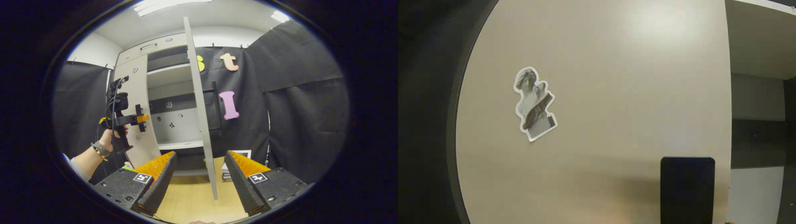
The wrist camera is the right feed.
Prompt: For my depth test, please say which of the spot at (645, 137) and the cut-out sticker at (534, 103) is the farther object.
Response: The cut-out sticker at (534, 103) is the farther one.

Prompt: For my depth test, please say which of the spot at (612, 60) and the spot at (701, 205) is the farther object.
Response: The spot at (612, 60) is the farther one.

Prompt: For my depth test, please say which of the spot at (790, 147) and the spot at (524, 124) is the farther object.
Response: The spot at (790, 147) is the farther one.

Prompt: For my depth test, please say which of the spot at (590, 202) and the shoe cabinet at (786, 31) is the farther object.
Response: The shoe cabinet at (786, 31) is the farther one.

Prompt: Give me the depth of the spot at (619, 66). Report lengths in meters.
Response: 0.15 meters.

